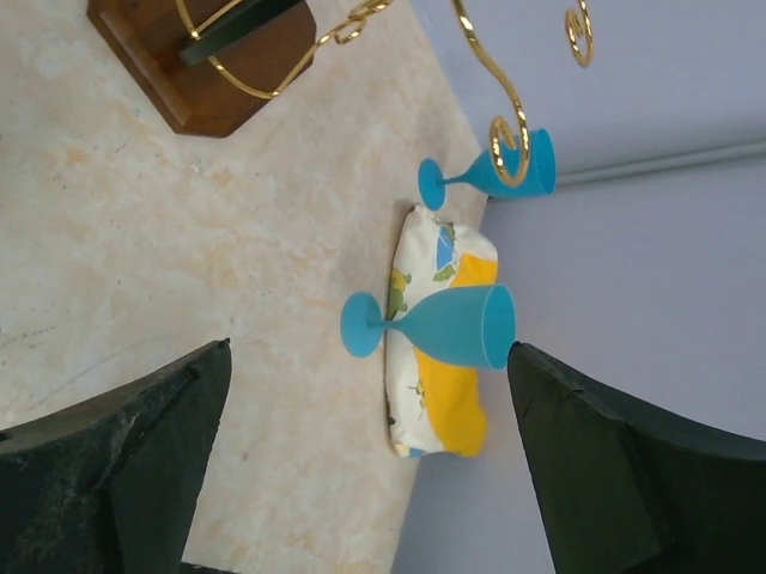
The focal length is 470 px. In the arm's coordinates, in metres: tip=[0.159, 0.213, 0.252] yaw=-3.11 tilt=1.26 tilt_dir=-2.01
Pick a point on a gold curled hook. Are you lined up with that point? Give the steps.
Gold curled hook: pixel (469, 32)
Where the gripper would land, going straight down: (55, 354)
Offset right in the picture ~ 0.050 m
Offset up in the picture ~ 0.138 m
Picture right, in the arm's axes = (cos(yaw), sin(yaw)) = (cos(-3.11), sin(-3.11)) = (-1.000, -0.032)
Picture up, in the arm's axes = (-sin(yaw), cos(yaw)) = (0.032, -1.000)
Move = offset right * picture right + offset up * picture up = 0.050 * (-1.000, -0.032) + 0.138 * (0.032, -1.000) = (-0.046, -0.140) m
New position = tip + move = (0.159, 0.213) + (-0.046, -0.140) = (0.113, 0.073) m
Distance to move = sqrt((-0.046)**2 + (-0.140)**2) = 0.147 m
Lined up (within 0.02 m)? 0.147 >= 0.02, so no
